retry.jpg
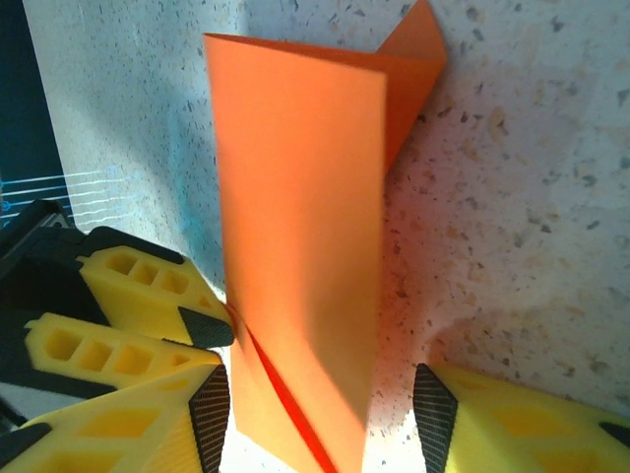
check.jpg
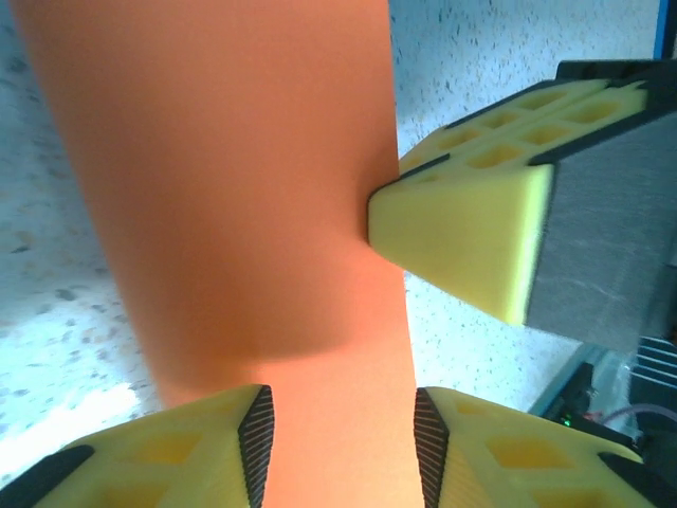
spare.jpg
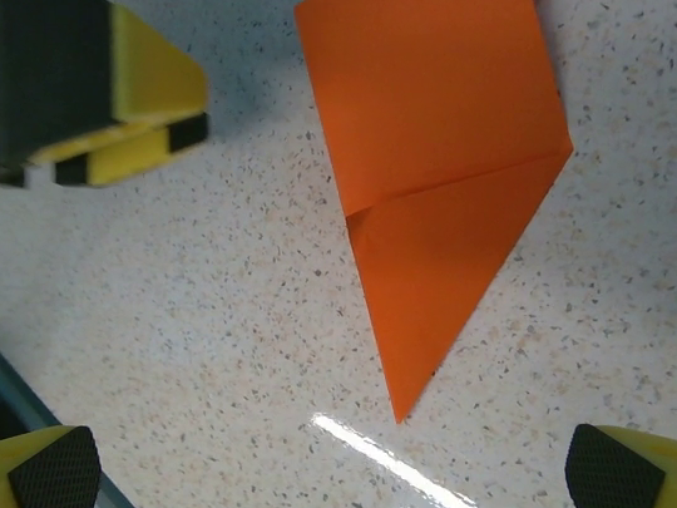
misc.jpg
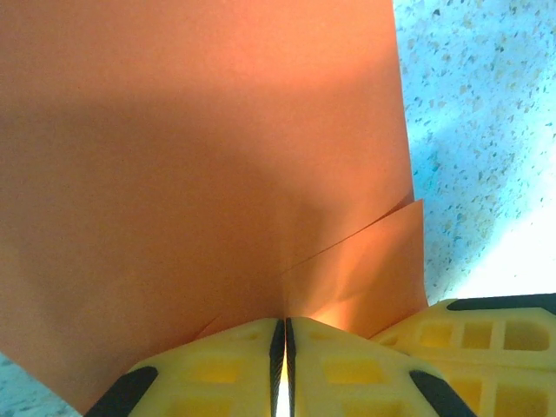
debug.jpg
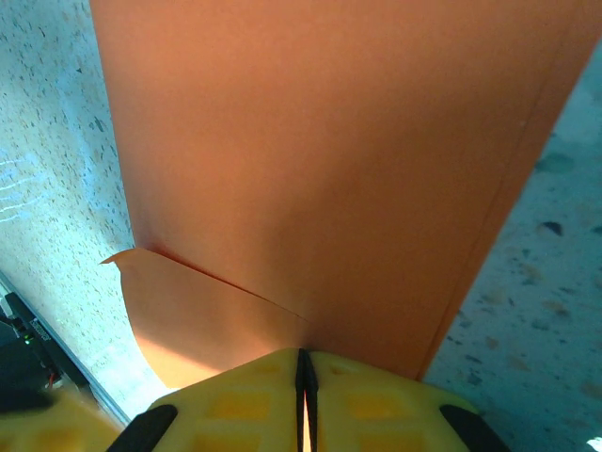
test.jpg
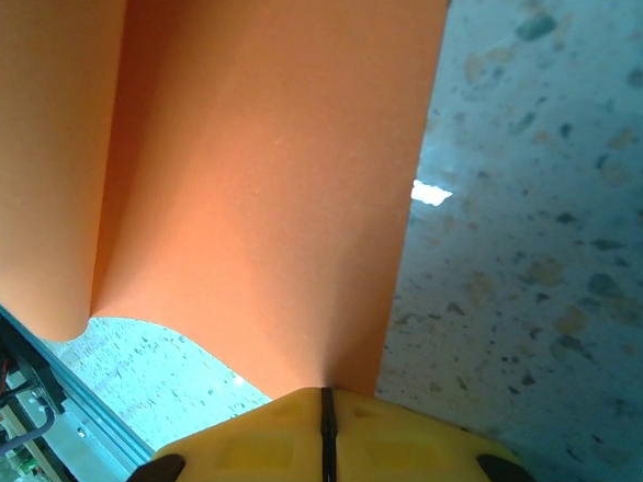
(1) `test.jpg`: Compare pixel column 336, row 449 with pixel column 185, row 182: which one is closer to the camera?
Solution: Looks like pixel column 336, row 449.
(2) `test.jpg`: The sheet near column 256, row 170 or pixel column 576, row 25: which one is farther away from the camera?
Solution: Looks like the sheet near column 256, row 170.
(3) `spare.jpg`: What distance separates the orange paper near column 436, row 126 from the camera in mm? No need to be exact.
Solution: About 207 mm.
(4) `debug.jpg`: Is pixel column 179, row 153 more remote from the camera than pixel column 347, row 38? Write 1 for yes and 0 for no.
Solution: 1
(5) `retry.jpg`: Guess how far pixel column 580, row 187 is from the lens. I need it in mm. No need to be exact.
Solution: About 61 mm from the camera.
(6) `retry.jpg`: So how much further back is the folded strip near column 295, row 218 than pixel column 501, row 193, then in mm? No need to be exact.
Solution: About 34 mm.
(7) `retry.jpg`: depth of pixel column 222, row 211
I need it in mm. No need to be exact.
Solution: The camera is 146 mm from pixel column 222, row 211.
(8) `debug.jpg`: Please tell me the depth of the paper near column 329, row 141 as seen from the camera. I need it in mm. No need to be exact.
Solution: The camera is 62 mm from the paper near column 329, row 141.
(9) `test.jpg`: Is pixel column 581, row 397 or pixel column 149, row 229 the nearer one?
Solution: Pixel column 581, row 397, I think.
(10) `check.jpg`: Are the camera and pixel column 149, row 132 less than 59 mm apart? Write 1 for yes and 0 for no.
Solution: 0
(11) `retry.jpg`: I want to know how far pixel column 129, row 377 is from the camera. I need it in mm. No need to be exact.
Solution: Looks like 125 mm.
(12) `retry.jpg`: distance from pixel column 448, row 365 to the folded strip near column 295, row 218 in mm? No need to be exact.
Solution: Around 53 mm, point to point.
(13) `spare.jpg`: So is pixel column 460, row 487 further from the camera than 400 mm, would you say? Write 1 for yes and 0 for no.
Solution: 0
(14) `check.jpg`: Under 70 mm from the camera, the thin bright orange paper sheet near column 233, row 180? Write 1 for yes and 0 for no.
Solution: 0
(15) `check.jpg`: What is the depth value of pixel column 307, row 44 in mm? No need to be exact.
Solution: 86 mm, roughly.
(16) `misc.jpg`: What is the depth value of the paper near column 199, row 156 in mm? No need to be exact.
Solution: Around 65 mm.
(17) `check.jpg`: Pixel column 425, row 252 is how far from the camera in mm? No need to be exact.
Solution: I'd estimate 94 mm.
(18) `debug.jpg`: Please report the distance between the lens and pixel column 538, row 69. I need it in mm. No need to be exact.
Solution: It's 41 mm away.
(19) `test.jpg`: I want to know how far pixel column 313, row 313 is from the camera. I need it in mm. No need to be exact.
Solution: Depth: 82 mm.
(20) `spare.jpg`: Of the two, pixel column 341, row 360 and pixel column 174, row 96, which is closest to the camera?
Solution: Pixel column 174, row 96 sits closer.
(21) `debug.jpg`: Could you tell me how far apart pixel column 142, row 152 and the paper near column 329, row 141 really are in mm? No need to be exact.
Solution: Around 64 mm.
